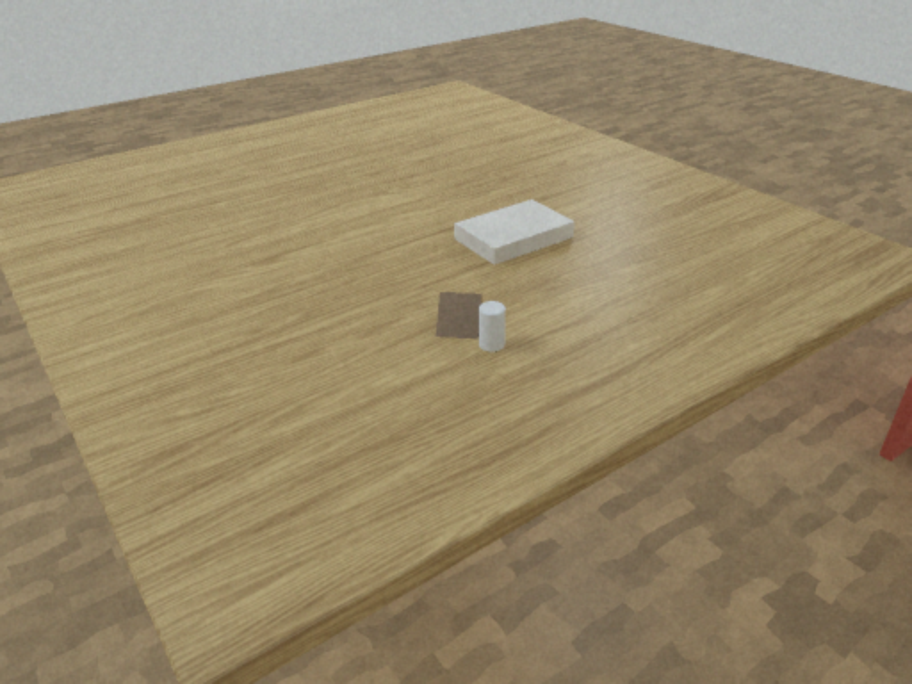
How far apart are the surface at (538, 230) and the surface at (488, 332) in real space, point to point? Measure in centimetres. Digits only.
26.3
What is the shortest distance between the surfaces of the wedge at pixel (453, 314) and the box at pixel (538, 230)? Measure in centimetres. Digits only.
13.3
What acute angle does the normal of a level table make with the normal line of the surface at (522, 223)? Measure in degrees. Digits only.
0
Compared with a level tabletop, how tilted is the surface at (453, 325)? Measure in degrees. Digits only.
39
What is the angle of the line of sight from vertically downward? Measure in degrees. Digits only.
56
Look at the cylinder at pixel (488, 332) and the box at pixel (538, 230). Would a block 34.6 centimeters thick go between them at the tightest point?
no
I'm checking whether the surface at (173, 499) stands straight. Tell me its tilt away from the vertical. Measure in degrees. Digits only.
90
